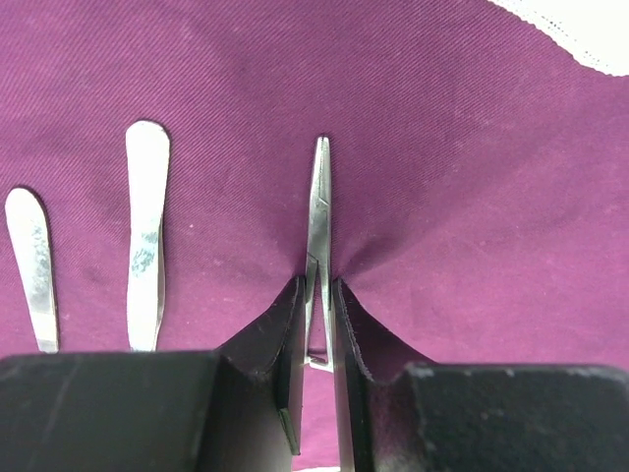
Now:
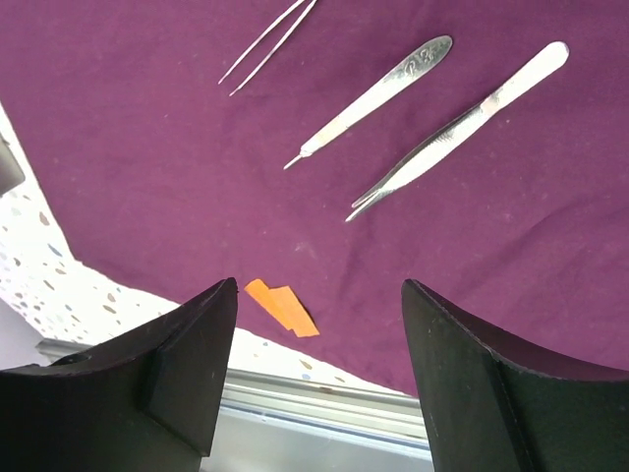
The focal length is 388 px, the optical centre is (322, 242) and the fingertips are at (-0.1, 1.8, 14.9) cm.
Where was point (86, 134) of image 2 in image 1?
out of view
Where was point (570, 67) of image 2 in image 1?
[183, 139]
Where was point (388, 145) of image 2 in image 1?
[111, 306]
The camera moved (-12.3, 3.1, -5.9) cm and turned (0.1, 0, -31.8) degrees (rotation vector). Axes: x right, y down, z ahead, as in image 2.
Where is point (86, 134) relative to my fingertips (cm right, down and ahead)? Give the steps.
In image 1: out of view, so can't triangulate
Depth ≈ 29.3 cm
Right of the camera ≈ -18.0 cm
Down from the camera ≈ -8.3 cm
Offset = (right, down, depth) - fingertips = (-18.0, -8.3, 29.3) - (-0.1, 1.8, 14.9) = (-17.9, -10.1, 14.4) cm
Between the fingers? no
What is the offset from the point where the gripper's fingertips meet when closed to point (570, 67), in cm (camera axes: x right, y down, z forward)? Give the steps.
In image 1: (183, 139)
Lens distortion: small
With the camera's turn undone = (183, 139) rotated by (-0.1, 0, 31.8) degrees = (258, 82)
Disparity in x = 258 - 570 = -312 px
Pixels from centre = 258 - 322 = -64 px
Depth = (focal length × move right - pixels from centre × move ahead) / disparity = (388 × (-12.3) - (-64) × (-5.9)) / (-312) = (-4772.4 - 377.6) / (-312) = -5150 / (-312) = 16.5 cm
Right of the camera ≈ 10.7 cm
Down from the camera ≈ -7.6 cm
Offset = (right, down, depth) - fingertips = (10.7, -7.6, 16.5) - (-0.1, 1.8, 14.9) = (10.8, -9.4, 1.6) cm
Between the fingers? no
